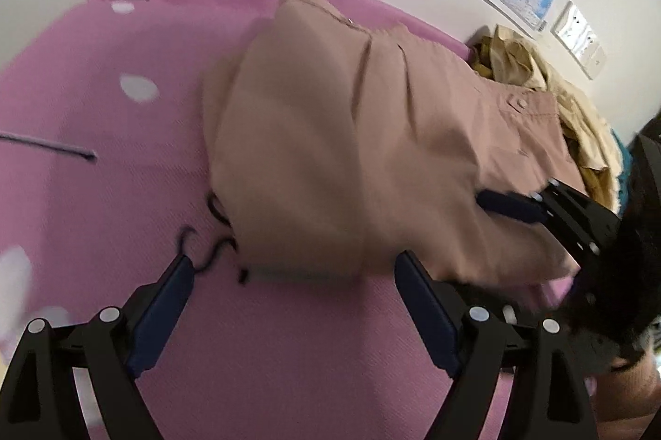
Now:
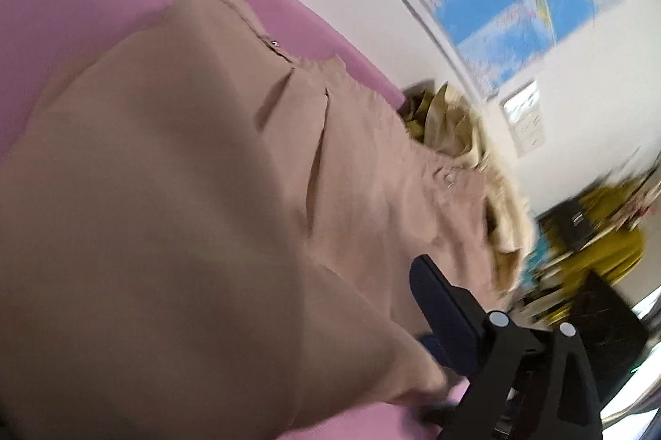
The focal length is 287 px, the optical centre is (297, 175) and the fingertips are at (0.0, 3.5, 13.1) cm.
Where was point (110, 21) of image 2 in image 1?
[223, 36]
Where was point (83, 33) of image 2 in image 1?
[207, 44]
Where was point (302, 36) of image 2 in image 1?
[367, 15]
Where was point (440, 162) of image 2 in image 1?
[510, 90]
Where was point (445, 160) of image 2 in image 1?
[515, 88]
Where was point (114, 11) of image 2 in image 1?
[220, 29]
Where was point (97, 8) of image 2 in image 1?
[207, 29]
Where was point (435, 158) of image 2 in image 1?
[505, 88]
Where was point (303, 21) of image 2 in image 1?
[364, 4]
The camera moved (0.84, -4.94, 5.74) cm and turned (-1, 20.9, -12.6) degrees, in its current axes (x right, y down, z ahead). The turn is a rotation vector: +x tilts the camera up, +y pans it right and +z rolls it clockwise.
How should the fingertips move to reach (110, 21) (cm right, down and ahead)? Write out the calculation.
Same point in image 1: (223, 36)
Lens distortion: too large to triangulate
Depth by eye ≈ 15.7 cm
Right of the camera ≈ -14.0 cm
Down from the camera ≈ -11.6 cm
From the fingertips = (right, down, depth) − fingertips = (-14.0, -11.6, 15.7) − (0.0, 3.5, 13.1) = (-14.0, -15.1, 2.6) cm
Would closing now pinch that exact spot? no
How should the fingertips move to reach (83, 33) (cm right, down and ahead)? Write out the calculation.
Same point in image 1: (207, 44)
Lens distortion: too large to triangulate
Depth by eye ≈ 13.3 cm
Right of the camera ≈ -14.3 cm
Down from the camera ≈ -9.5 cm
From the fingertips = (right, down, depth) − fingertips = (-14.3, -9.5, 13.3) − (0.0, 3.5, 13.1) = (-14.3, -13.0, 0.2) cm
Would closing now pinch that exact spot? no
